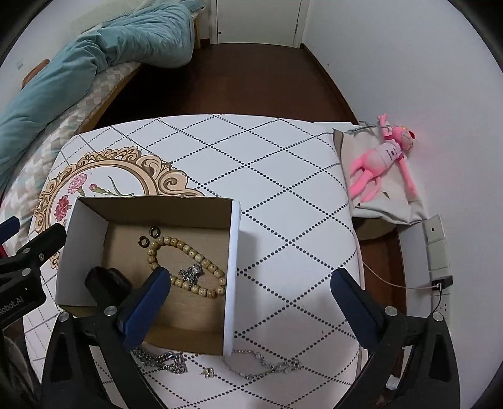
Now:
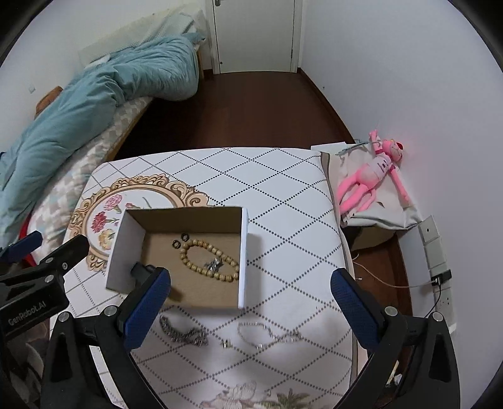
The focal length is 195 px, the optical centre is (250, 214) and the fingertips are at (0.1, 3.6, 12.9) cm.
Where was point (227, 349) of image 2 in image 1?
[209, 378]
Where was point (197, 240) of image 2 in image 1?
[170, 238]
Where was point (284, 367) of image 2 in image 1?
[278, 397]
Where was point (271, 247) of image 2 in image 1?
[270, 251]
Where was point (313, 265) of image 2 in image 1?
[322, 278]
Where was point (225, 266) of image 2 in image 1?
[207, 276]
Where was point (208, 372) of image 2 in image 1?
[189, 400]
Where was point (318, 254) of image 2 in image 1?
[329, 264]
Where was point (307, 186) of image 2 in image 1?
[319, 169]
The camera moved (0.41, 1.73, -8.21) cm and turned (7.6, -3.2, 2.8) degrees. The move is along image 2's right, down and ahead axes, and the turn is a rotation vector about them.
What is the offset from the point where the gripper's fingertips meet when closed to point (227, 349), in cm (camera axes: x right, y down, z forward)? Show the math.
In image 1: (209, 378)
Lens distortion: too large to triangulate
Depth by eye ≈ 20.6 cm
Right of the camera ≈ -3.0 cm
Down from the camera ≈ 17.6 cm
Offset = (right, down, depth) - fingertips = (-3.0, 17.6, 20.6) - (0.1, 3.6, 12.9) = (-3.1, 14.0, 7.7) cm
If I closed now, would that point be between the fingertips? no
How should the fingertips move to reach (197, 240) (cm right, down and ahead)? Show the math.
In image 1: (170, 238)
Lens distortion: small
With the camera's turn undone = (170, 238) rotated by (-7.6, 3.2, -2.8) degrees = (182, 268)
Parallax in y = 268 - 240 = 28 px
Pixels from centre = 268 - 214 = 54 px
Depth = (focal length × move down - pixels from centre × move ahead) / parallax = (195 × 1.73 - 54 × (-8.21)) / 28 = (337.35 - (-443.34)) / 28 = 780.69 / 28 = 27.9 cm
Right of the camera ≈ -7.8 cm
Down from the camera ≈ 4.0 cm
Offset = (right, down, depth) - fingertips = (-7.8, 4.0, 27.9) - (0.1, 3.6, 12.9) = (-7.9, 0.4, 15.0) cm
If I closed now, would that point be between the fingertips? no
